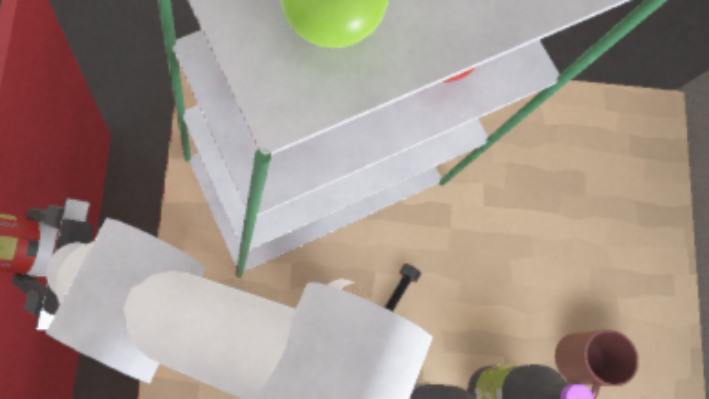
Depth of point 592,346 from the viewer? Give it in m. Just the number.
1.29
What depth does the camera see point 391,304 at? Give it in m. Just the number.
1.23
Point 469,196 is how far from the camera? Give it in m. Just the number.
1.31
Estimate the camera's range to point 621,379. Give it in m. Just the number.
1.20
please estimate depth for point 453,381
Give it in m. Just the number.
1.24
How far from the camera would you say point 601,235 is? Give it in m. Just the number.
1.33
